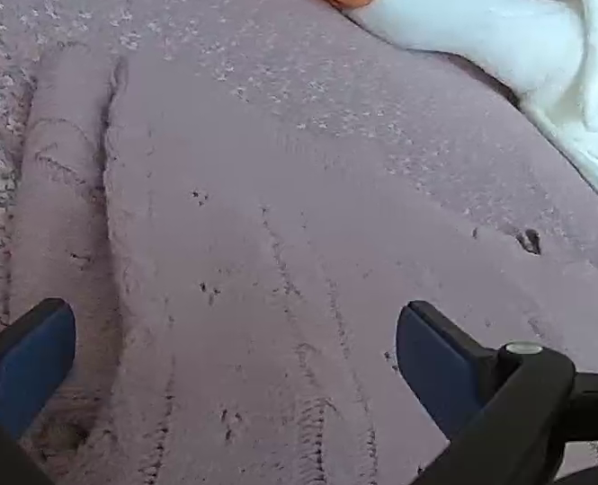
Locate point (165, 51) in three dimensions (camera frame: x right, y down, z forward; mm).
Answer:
(-75, -109, 372)

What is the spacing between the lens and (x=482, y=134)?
661 millimetres

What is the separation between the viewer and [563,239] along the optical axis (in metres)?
0.569

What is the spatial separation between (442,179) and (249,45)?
6.71 inches

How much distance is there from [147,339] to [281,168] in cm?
15.1

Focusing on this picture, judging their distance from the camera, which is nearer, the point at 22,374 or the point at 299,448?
the point at 22,374

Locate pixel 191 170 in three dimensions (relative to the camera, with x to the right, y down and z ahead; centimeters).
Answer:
(-4.4, -3.0, 27.6)

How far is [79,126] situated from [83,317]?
8.8 cm

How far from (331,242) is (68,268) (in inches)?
5.39

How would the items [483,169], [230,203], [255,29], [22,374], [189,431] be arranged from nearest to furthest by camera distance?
[22,374] → [189,431] → [230,203] → [255,29] → [483,169]

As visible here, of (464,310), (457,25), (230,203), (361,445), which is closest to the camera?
(361,445)

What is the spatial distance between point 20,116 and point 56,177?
52 mm

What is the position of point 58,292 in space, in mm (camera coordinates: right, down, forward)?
(-71, 16, 194)

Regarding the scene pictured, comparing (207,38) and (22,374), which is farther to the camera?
(207,38)

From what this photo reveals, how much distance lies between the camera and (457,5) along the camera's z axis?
715 millimetres

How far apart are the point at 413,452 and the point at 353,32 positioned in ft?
1.635

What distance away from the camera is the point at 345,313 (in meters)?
0.274

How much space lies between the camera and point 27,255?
19.7 cm

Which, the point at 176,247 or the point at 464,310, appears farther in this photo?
the point at 464,310

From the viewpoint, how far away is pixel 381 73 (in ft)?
1.978

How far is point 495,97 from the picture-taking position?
847 millimetres

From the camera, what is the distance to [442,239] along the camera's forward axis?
39.5cm

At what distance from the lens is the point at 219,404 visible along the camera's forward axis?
20.0 centimetres
